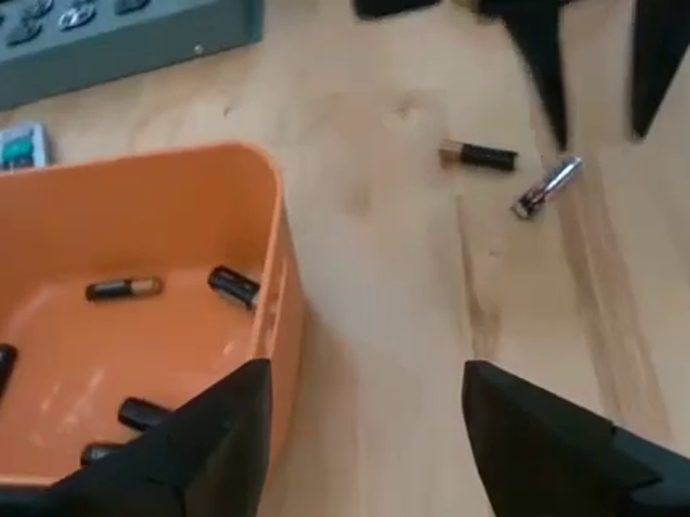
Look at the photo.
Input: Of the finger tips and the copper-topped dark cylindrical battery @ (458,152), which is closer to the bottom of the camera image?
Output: The finger tips.
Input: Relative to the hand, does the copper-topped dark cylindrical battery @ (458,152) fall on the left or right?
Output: Right.
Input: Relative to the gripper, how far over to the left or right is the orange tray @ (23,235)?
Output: 174 millimeters to the left.
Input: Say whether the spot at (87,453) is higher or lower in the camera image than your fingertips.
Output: Lower.
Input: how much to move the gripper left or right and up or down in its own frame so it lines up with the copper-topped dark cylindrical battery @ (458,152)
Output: 65 millimeters to the right; 31 millimeters up.
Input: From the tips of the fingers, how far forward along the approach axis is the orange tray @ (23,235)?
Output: 177 millimeters.
